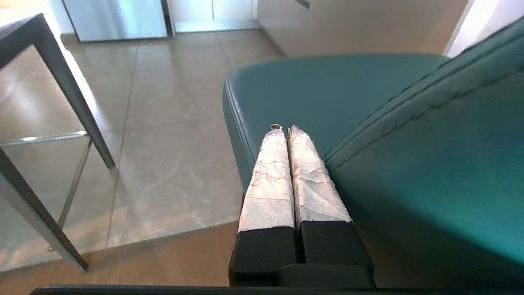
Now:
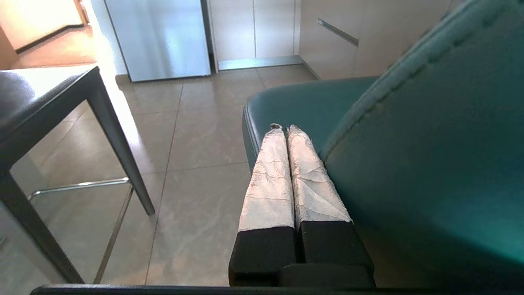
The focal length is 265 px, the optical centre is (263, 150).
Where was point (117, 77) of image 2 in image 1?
[62, 36]
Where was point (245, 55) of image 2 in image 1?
[202, 17]
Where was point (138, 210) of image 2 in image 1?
[98, 164]
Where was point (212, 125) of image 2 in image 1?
[170, 86]
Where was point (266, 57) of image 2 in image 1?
[224, 20]
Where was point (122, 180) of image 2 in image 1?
[79, 134]
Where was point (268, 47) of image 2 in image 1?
[226, 10]
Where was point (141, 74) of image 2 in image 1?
[91, 33]
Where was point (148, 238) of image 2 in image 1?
[110, 188]
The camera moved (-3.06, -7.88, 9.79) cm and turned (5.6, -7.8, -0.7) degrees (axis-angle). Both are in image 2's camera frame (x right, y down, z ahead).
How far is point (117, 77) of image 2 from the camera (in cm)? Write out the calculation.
In image 1: (62, 36)
Lens distortion: small
Corrected for the turn = (62, 36) rotated by (-5.6, 7.8, 0.7) degrees = (120, 72)
Parallax in y = 72 - 77 = -5 px, too small to triangulate
Estimated depth ~ 219.9 cm
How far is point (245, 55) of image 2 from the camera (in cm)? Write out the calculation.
In image 1: (202, 17)
Lens distortion: small
Corrected for the turn = (202, 17) rotated by (-5.6, 7.8, 0.7) degrees = (242, 50)
Parallax in y = 50 - 55 = -5 px, too small to triangulate
Estimated depth ~ 219.1 cm
